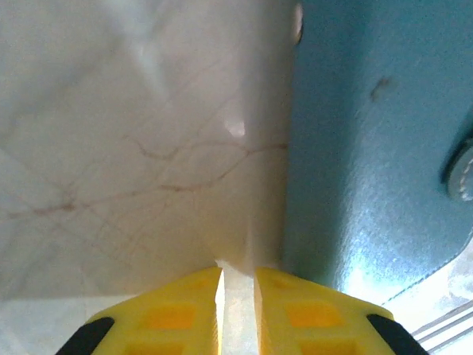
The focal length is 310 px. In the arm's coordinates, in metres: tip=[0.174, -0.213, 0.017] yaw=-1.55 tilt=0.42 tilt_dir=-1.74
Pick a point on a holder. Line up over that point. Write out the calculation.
Holder: at (384, 132)
Spot straight below the gripper: (234, 275)
Error right in the picture ≈ 0.023 m
Error up in the picture ≈ 0.053 m
Picture right, in the arm's axes = (cos(yaw), sin(yaw)) = (cos(-1.55), sin(-1.55)) = (0.021, -1.000)
Picture up, in the arm's axes = (-sin(yaw), cos(yaw)) = (1.000, 0.021)
Move = error right × picture right + error up × picture up = 0.023 × (0.021, -1.000) + 0.053 × (1.000, 0.021) = (0.053, -0.022) m
Goal = tip + move = (0.174, -0.213) + (0.053, -0.022) = (0.227, -0.235) m
Distance to move = √(0.053² + (-0.022)²) = 0.057 m
Lined up before moving (within 0.02 m)? 0.057 ≥ 0.02, so no
